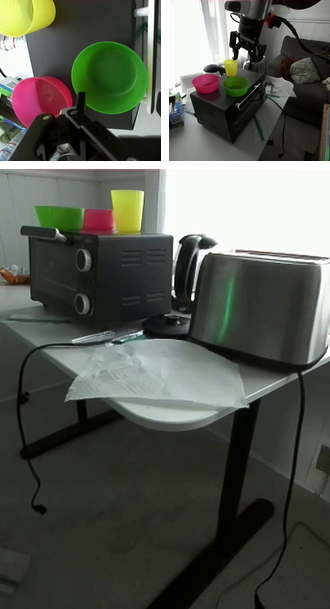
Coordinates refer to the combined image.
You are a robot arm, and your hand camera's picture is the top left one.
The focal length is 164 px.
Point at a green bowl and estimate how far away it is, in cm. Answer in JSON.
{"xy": [110, 76], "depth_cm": 30.0}
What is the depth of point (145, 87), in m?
0.24
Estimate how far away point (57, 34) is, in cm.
30.0
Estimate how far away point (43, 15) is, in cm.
23.4
